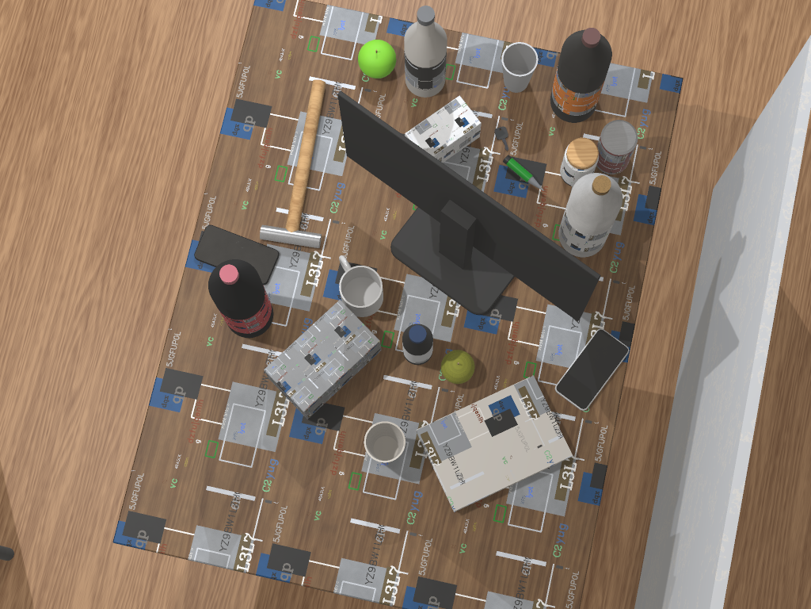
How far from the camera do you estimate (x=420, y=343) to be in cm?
265.4

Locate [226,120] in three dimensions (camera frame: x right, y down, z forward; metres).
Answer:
(-0.336, -0.345, 2.885)

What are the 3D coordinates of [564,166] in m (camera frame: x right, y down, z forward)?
(0.287, -0.250, 2.786)

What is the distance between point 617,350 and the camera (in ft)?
9.097

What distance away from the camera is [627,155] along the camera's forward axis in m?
2.750

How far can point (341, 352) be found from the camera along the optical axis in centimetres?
269.5

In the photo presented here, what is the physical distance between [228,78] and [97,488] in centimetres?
98.3

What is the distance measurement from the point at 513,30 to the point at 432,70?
2.872 ft

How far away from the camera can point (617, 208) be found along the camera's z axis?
2589 mm

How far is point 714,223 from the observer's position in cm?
334.2

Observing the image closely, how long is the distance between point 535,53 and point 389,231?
1.375ft

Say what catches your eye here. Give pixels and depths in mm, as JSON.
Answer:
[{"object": "bottle", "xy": [417, 344], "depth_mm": 2655}, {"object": "hammer", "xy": [301, 179], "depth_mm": 2831}]

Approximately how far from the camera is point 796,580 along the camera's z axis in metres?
3.305

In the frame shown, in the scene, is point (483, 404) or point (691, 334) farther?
point (691, 334)

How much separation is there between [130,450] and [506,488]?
1.019 m

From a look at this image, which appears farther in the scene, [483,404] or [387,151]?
[483,404]

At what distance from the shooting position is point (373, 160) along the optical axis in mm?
2672
